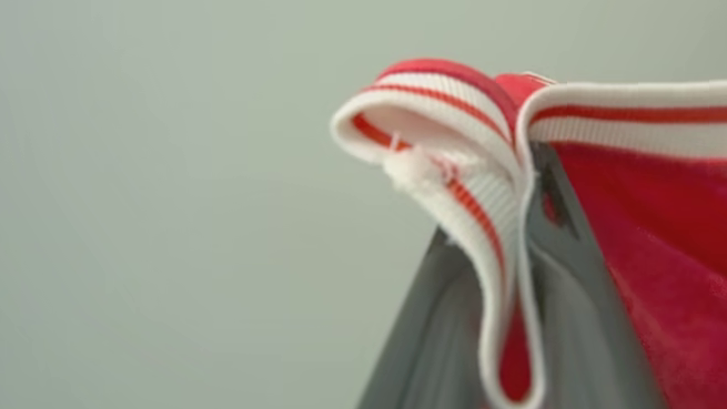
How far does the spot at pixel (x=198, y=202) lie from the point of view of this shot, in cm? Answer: Somewhere near 45.7 cm.
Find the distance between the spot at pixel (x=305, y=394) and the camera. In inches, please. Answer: The spot at pixel (x=305, y=394) sits about 19.4 in away.
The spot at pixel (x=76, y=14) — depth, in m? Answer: Somewhere near 0.424 m.
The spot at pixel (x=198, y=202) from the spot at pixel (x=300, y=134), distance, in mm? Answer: I get 92 mm.
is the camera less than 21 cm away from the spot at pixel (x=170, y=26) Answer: no
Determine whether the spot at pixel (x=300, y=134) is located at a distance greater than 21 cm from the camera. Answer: yes
